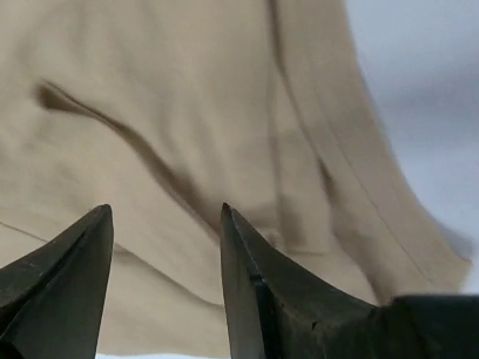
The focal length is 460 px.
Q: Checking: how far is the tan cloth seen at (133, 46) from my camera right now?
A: 21 cm
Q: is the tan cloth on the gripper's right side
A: nope
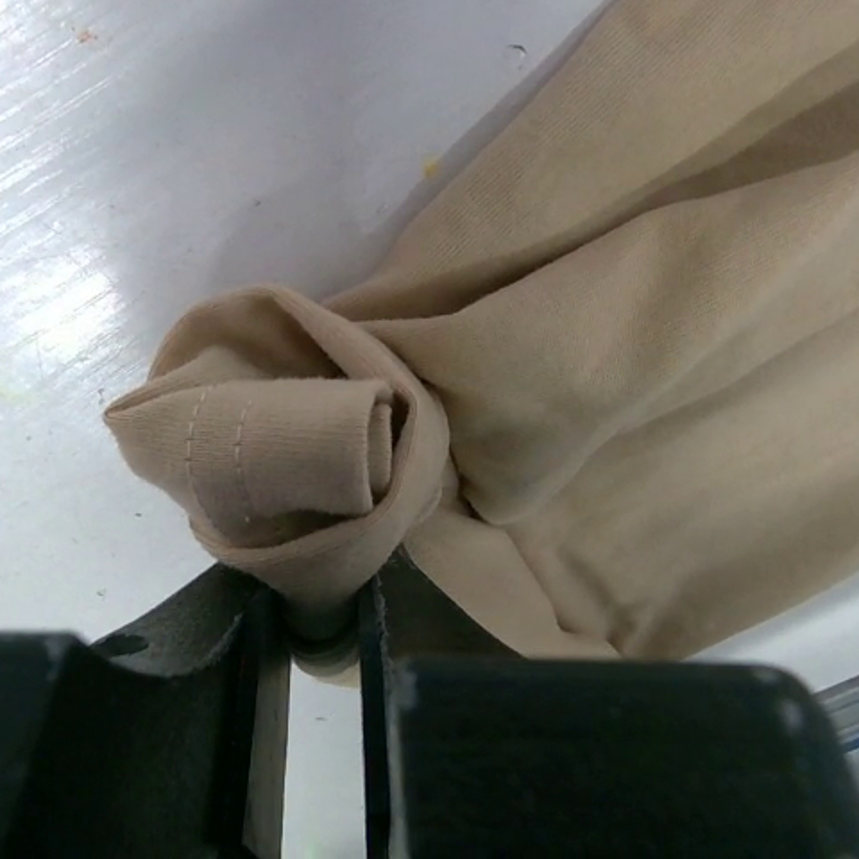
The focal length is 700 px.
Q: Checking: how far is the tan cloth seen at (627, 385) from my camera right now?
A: 14 cm
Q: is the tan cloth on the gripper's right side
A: yep
